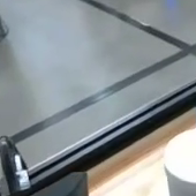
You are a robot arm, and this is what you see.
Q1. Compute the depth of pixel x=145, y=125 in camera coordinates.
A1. Looks like 1.3 ft.

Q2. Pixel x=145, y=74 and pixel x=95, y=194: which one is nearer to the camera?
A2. Pixel x=95, y=194, by the look of it.

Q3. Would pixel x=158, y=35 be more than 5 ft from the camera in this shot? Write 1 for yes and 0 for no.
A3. 1

